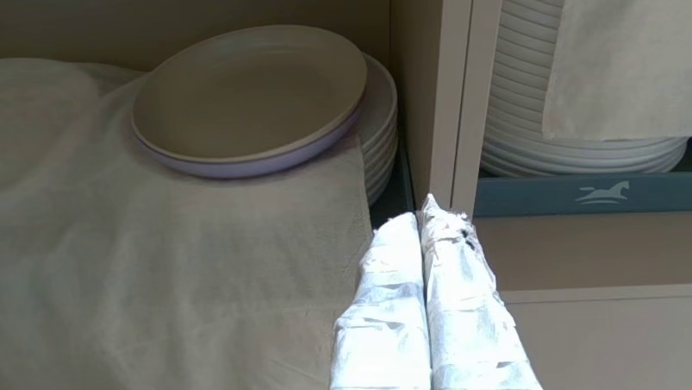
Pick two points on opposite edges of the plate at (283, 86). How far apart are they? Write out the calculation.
True span ~ 18.6 cm
Edge pixels: (133, 124), (366, 66)
Apparent span = sqrt((366 - 133)**2 + (124 - 66)**2) = 240 px
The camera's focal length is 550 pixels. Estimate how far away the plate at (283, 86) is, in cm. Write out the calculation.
Distance from the camera = focal length * true span / apparent span = 550 * 18.6 / 240 = 42.6 cm
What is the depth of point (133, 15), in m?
0.578
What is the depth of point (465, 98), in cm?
30.3
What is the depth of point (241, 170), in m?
0.383
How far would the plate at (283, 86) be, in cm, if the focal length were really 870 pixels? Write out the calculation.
Distance from the camera = focal length * true span / apparent span = 870 * 18.6 / 240 = 67.4 cm
